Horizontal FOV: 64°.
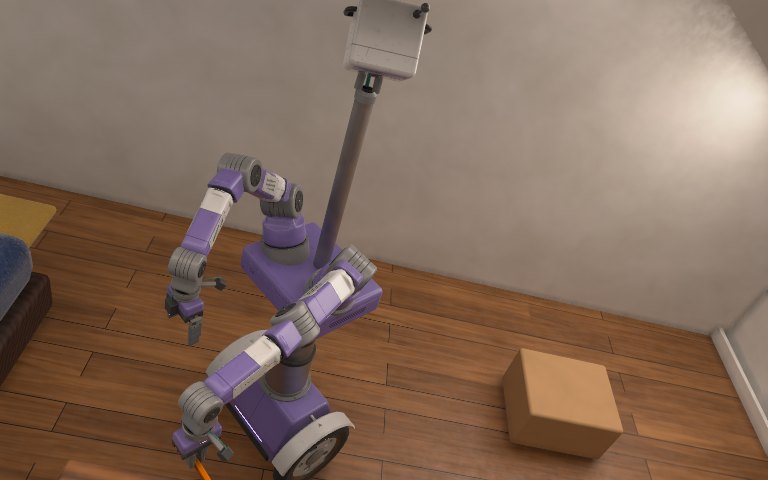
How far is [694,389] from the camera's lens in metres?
3.429

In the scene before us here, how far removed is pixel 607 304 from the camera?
369.0cm

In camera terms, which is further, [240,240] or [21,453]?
[240,240]

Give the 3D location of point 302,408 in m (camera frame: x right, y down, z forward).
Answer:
(-0.301, 0.623, 2.278)

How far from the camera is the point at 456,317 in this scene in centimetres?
337.3

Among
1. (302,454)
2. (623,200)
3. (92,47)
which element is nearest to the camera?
(302,454)

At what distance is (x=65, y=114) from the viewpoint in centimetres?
303.1

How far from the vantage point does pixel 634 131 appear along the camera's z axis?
2941 mm

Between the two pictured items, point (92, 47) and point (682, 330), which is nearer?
point (92, 47)

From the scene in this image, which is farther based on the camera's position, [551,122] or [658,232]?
[658,232]

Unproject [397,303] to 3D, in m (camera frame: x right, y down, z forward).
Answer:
(0.073, 0.344, 3.338)

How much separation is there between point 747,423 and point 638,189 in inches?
56.31

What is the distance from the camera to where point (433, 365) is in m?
3.078

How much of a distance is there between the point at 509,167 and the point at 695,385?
1.661 meters

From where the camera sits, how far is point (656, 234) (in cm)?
333.3

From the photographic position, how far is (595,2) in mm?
2566

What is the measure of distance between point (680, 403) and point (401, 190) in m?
1.891

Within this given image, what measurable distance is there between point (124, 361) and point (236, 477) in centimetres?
72.1

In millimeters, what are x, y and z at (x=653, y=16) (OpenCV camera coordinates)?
(1133, -940, 2591)

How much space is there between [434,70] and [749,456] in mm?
2526

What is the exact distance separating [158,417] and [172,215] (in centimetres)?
126.4

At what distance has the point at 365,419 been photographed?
9.009ft

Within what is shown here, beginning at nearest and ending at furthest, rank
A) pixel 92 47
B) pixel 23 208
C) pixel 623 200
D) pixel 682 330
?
pixel 23 208 → pixel 92 47 → pixel 623 200 → pixel 682 330
